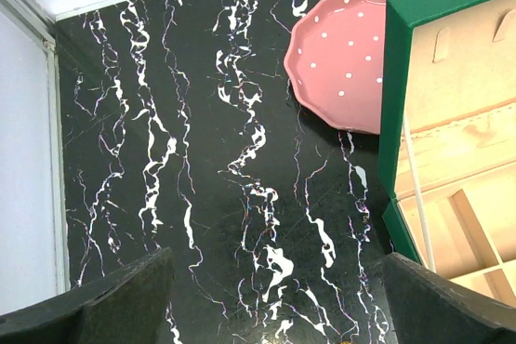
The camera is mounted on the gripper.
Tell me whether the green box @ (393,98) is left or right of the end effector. right
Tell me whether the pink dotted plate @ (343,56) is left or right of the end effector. right
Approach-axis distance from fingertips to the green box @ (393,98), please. about 12.8 centimeters
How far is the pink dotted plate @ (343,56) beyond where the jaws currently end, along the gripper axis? about 33.6 centimeters
